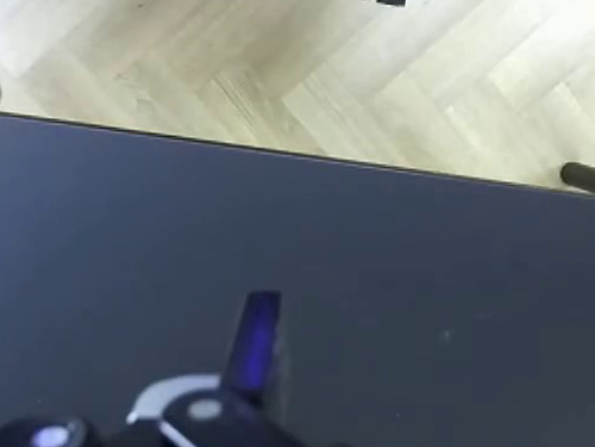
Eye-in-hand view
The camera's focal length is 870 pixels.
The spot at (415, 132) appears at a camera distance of 1.470 metres.
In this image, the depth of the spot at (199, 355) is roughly 0.648 metres.
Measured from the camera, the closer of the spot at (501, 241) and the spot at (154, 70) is the spot at (501, 241).
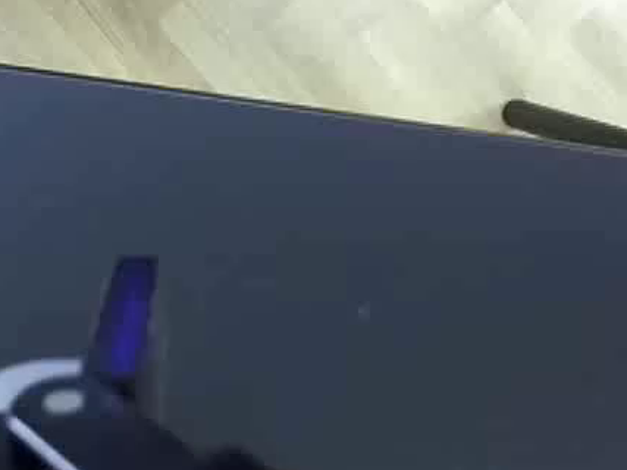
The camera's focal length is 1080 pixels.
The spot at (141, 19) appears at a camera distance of 1.410 metres.
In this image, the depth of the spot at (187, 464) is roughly 0.098 metres.
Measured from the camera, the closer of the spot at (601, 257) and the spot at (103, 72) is the spot at (601, 257).
